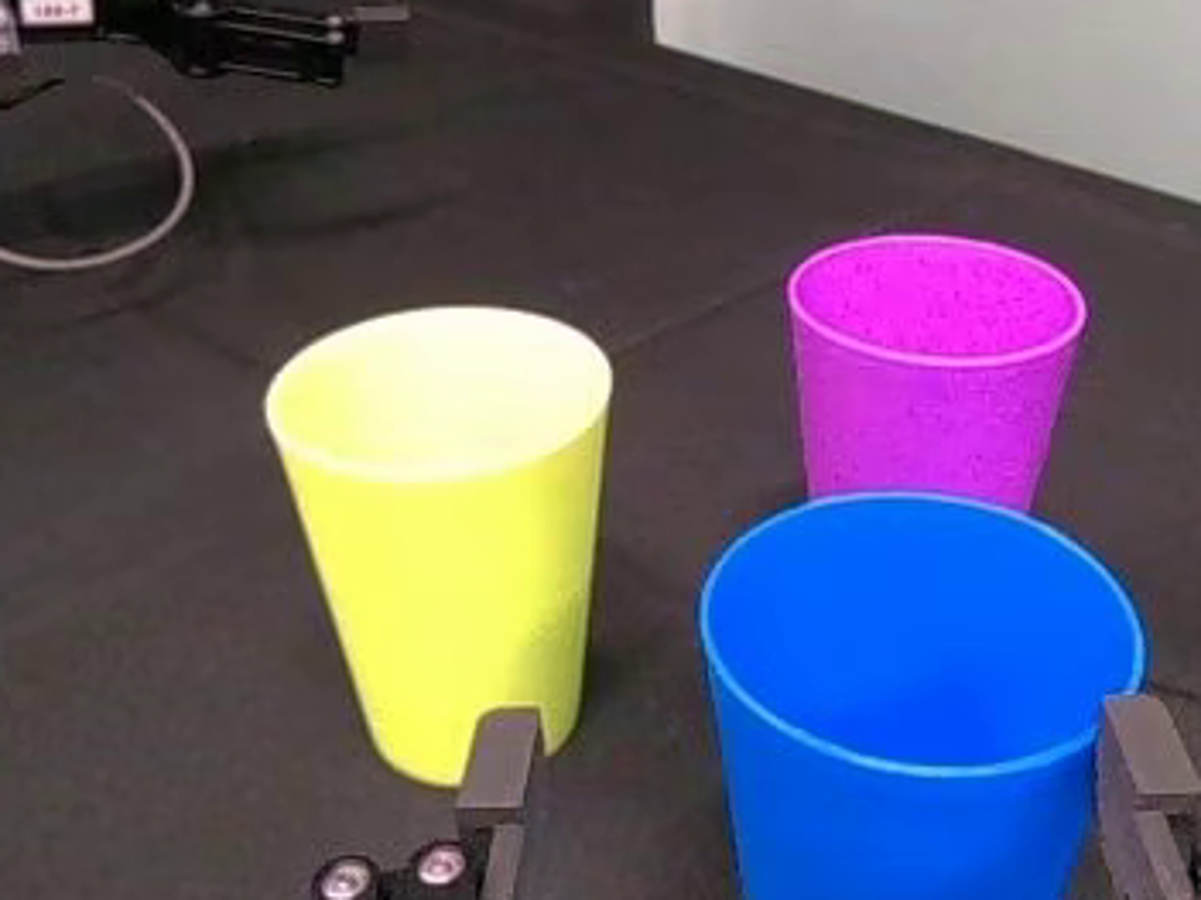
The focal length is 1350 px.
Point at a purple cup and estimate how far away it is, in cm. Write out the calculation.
Position in the image: (970, 419)
Opposite edges: (794, 359), (1070, 378)
Apparent span = sqrt((1070 - 794)**2 + (378 - 359)**2) = 277 px
Physical span ~ 5.8 cm
Depth = focal length * physical span / apparent span = 1350 * 5.8 / 277 = 28.3 cm
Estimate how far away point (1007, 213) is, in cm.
54.5
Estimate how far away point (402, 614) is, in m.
0.242
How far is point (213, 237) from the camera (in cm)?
51.0
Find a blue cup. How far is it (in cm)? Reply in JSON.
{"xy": [915, 651], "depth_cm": 23.6}
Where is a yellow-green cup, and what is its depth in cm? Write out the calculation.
Position in the image: (436, 429)
Opposite edges: (412, 313), (555, 749)
Apparent span = sqrt((555 - 412)**2 + (749 - 313)**2) = 459 px
Physical span ~ 9.4 cm
Depth = focal length * physical span / apparent span = 1350 * 9.4 / 459 = 27.6 cm
